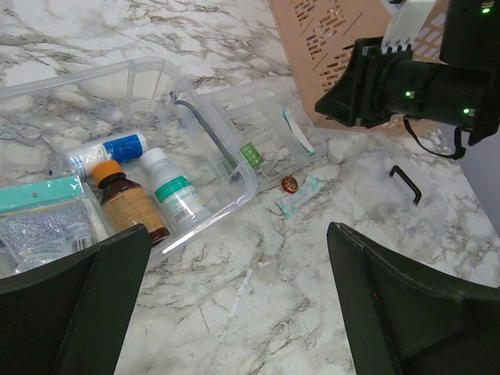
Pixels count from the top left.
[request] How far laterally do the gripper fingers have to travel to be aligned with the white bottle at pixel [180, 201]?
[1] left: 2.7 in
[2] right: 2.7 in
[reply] [1]
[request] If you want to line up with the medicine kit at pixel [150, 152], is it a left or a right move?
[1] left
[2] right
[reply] [1]
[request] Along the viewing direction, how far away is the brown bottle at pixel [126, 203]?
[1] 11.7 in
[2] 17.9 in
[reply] [1]
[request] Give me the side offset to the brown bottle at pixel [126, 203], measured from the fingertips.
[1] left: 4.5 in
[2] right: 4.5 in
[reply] [1]
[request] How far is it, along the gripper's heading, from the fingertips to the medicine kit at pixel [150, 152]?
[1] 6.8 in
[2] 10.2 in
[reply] [1]
